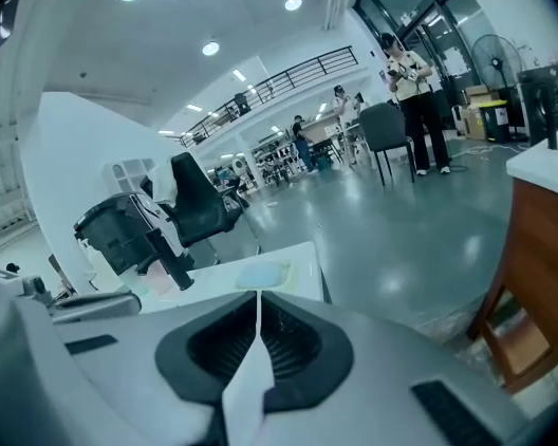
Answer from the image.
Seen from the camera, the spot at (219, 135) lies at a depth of 490.5 cm.
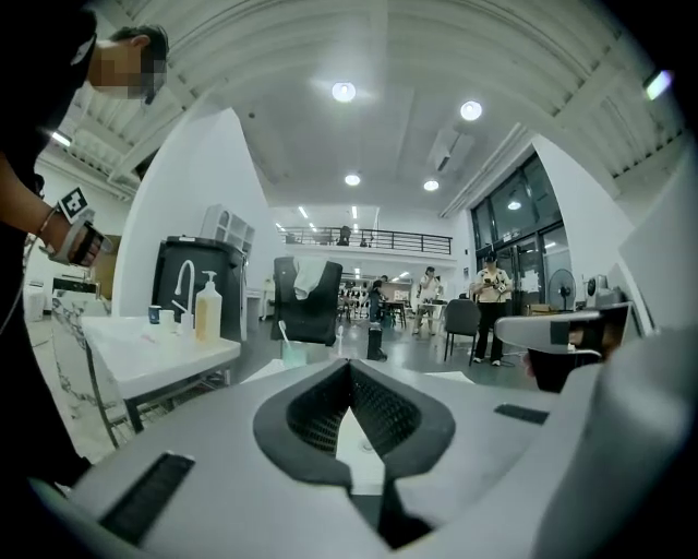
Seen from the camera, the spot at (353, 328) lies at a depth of 386.1 cm.
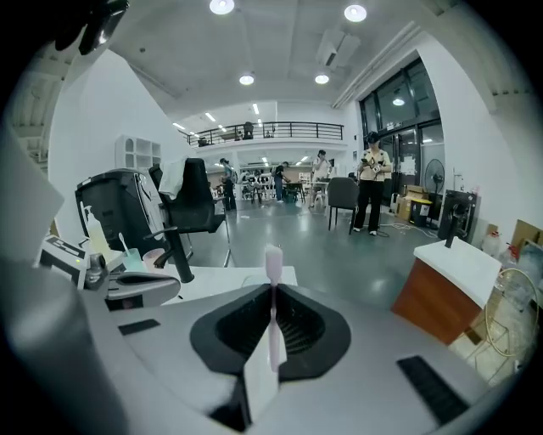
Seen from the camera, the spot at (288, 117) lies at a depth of 478.4 cm.
